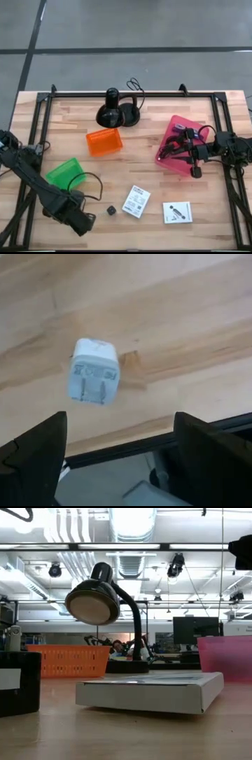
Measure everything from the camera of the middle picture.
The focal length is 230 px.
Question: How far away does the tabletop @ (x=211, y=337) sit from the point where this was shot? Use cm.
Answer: Approximately 18.7 centimeters.

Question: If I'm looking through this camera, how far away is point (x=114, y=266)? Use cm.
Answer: Approximately 14.9 centimeters.

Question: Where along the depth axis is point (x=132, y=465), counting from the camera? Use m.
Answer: Approximately 0.259 meters.

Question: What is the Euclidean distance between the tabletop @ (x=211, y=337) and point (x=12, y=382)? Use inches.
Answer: Approximately 6.6 inches.

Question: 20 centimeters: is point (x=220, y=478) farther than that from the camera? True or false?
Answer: False.

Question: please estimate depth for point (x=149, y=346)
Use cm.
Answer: Approximately 18.4 centimeters.

